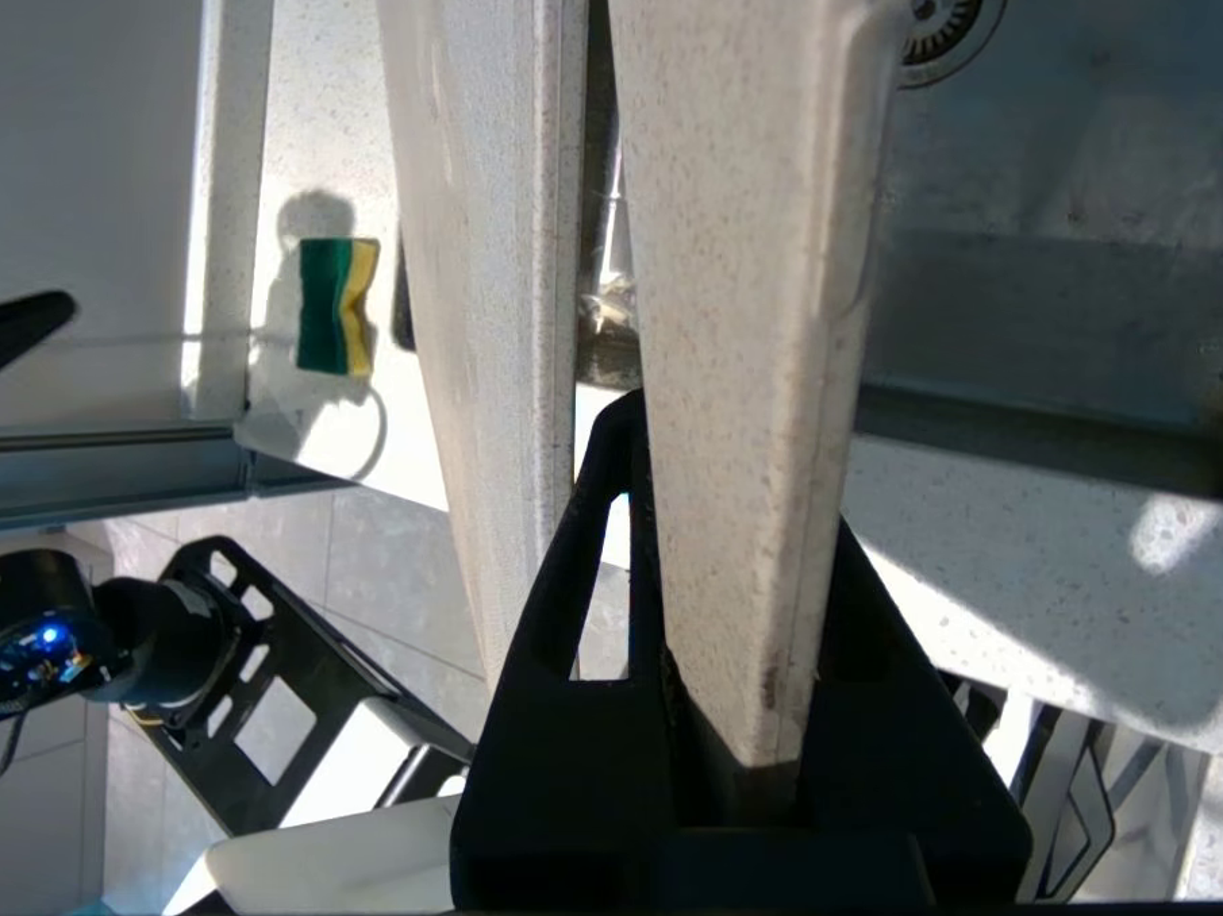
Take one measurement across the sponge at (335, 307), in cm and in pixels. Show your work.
Physical size ≈ 9.6 cm
Opposite edges: (333, 373), (339, 238)
Size in the image = √((339 - 333)² + (373 - 238)²) = 135 px
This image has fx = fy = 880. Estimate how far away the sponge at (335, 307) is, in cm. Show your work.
Distance = focal length × physical size / size in the image = 880 × 9.6 / 135 = 62.6 cm
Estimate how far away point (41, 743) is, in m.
2.403
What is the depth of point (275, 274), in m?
0.669
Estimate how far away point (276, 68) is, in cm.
65.5
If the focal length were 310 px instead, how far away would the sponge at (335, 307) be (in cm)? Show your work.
Distance = focal length × physical size / size in the image = 310 × 9.6 / 135 = 22.0 cm
